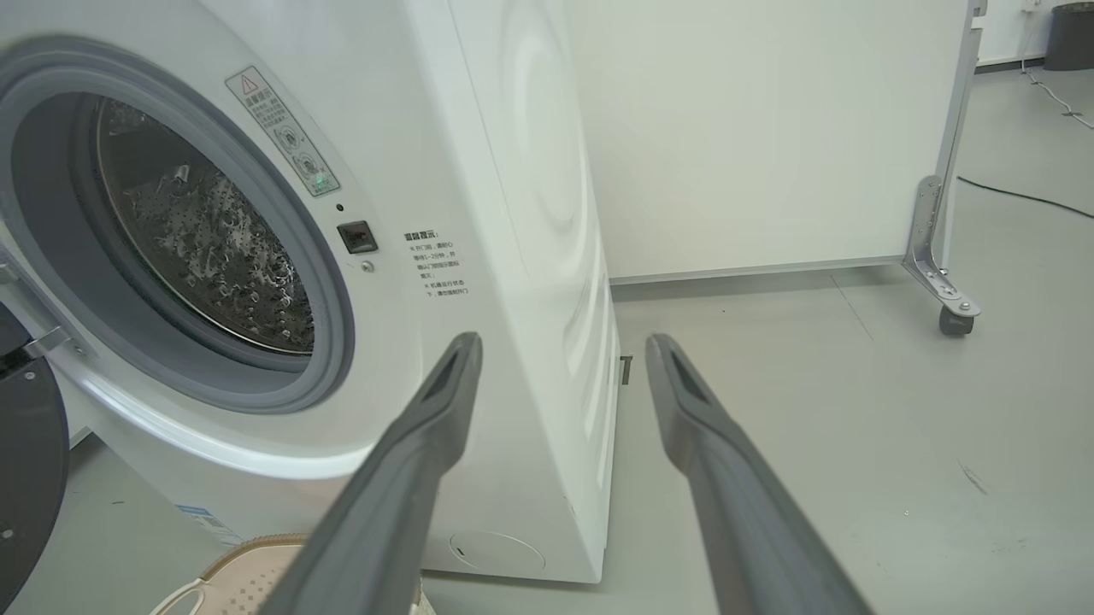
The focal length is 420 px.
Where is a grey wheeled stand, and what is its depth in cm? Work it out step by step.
Location: (959, 306)
Edge pixels: (915, 199), (956, 334)
Size in pixels = √((956 − 915)² + (334 − 199)²) = 141 px
Real size ≈ 24.0 cm
Distance = focal length × real size ÷ size in pixels = 420 × 24.0 ÷ 141 = 71.5 cm
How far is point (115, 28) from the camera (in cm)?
21.6
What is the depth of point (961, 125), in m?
0.620
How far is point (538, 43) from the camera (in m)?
0.371
